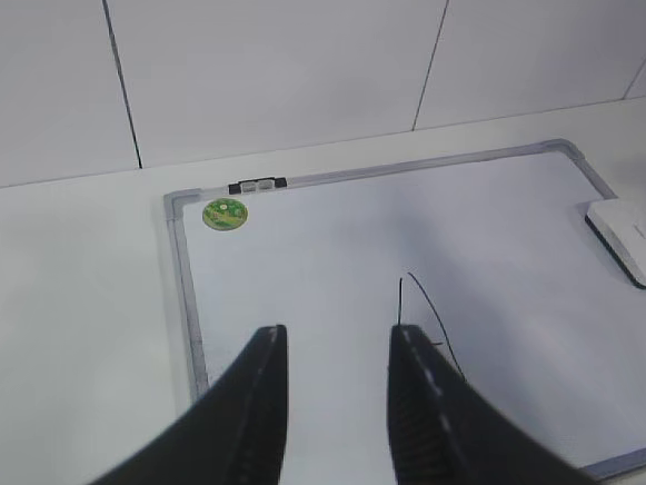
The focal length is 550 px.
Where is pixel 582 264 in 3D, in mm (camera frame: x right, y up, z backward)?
(315, -26, -668)

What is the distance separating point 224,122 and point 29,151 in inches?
8.88

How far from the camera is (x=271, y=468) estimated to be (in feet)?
0.320

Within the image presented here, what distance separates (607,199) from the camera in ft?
2.346

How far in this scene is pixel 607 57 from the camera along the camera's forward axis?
0.808 m

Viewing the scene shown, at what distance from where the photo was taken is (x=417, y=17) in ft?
2.130

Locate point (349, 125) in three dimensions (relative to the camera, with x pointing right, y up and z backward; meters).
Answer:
(0.037, 0.164, -0.755)

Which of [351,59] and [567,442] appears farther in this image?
[351,59]

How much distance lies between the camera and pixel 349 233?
2.184 feet

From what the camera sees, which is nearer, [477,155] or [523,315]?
[523,315]

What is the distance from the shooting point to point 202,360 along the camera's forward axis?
0.546 metres

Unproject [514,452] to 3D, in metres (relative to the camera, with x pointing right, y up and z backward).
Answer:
(0.025, -0.027, -0.073)

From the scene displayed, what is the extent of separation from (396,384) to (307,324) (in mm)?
476

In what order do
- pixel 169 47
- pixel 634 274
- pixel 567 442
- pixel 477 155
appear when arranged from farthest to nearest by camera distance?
pixel 477 155, pixel 634 274, pixel 169 47, pixel 567 442

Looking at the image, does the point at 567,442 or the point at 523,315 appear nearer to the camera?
the point at 567,442

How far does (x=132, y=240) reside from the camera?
0.639 metres

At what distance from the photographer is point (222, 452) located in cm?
7.3

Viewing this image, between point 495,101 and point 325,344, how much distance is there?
47.2cm

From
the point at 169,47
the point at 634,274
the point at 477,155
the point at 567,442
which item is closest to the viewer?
the point at 567,442

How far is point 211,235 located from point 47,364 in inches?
8.37

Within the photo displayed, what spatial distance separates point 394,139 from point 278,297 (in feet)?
1.057

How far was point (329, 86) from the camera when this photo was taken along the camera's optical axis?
69.2 centimetres

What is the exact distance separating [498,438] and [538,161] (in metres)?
0.775
